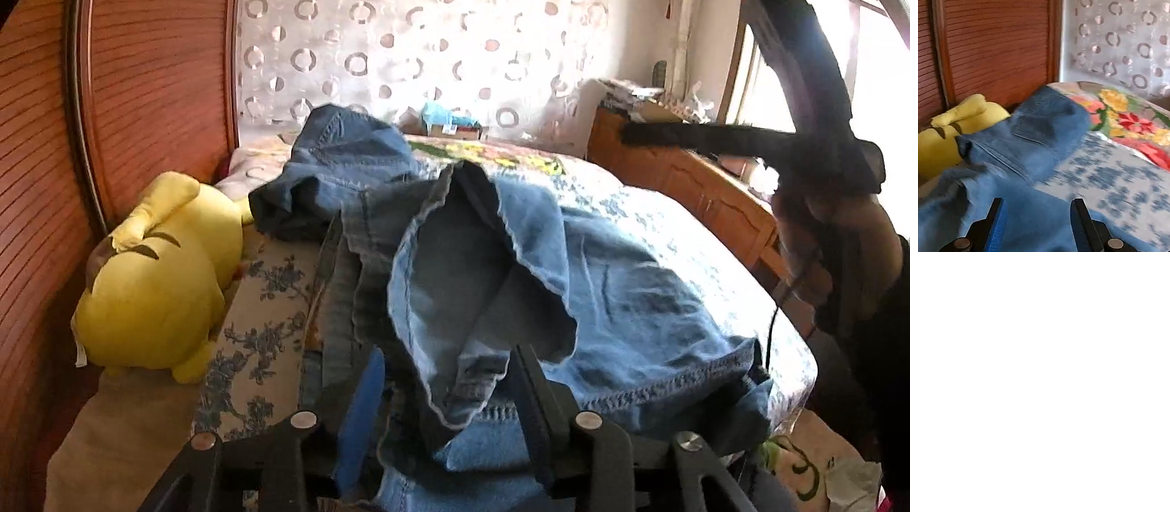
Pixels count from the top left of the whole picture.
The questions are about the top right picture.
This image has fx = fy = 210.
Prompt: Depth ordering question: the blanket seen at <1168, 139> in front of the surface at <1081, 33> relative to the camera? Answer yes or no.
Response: Yes.

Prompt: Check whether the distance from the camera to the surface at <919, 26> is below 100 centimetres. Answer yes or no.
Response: Yes.

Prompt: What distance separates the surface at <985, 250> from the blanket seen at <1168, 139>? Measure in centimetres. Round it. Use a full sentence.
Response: The real-world distance between the surface at <985, 250> and the blanket seen at <1168, 139> is approximately 119 centimetres.

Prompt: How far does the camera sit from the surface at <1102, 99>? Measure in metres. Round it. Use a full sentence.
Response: Looking through the camera, the surface at <1102, 99> is about 1.32 metres away.

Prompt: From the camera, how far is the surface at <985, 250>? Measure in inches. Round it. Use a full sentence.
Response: The estimated depth of the surface at <985, 250> from the camera is 3 inches.

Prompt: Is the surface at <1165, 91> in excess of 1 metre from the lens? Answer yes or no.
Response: Yes.

